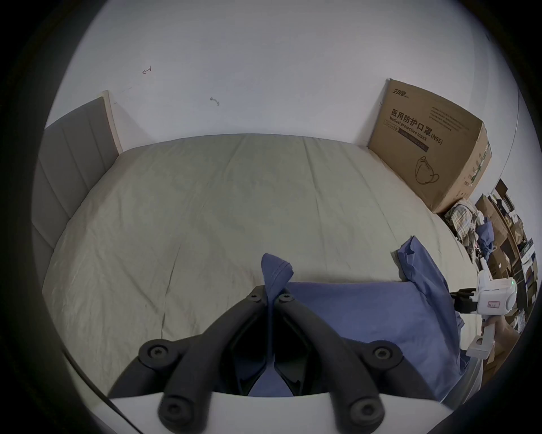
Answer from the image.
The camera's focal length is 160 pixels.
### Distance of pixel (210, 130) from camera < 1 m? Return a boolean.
True

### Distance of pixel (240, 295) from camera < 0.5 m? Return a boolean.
True

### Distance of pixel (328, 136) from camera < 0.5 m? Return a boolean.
False

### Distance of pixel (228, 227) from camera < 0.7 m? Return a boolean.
True

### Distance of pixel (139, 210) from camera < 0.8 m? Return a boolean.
True

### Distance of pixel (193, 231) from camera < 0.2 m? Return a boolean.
False

